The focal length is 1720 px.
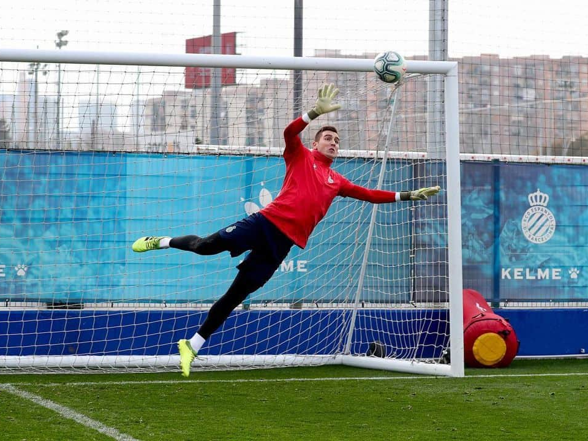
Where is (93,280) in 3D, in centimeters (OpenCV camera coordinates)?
(-219, 65, 1881)

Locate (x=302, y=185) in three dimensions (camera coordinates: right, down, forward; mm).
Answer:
(71, -283, 13852)

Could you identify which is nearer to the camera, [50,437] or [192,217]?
[50,437]

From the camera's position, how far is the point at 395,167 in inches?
796

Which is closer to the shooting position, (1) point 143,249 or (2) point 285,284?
(1) point 143,249

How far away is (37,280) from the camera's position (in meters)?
18.5

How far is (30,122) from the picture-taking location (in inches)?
819

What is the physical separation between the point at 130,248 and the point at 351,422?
6877 millimetres

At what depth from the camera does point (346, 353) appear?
19770 mm

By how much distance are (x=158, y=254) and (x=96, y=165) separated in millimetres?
1207

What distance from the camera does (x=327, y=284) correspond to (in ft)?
66.0

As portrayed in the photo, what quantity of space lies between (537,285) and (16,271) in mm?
6668

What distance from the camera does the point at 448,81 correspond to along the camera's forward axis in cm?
1742

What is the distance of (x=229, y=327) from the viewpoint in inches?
771

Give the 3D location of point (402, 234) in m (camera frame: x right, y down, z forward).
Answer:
(1.29, 0.17, 20.51)

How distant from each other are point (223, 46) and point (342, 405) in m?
8.96

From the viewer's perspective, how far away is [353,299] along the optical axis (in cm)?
2047

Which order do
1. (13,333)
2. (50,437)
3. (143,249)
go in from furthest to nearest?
1. (13,333)
2. (143,249)
3. (50,437)

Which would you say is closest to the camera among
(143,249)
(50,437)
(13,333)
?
(50,437)

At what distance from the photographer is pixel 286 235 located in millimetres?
13601

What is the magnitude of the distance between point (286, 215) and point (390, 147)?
7.46 meters

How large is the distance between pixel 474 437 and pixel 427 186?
885 centimetres

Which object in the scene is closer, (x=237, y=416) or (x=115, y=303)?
(x=237, y=416)
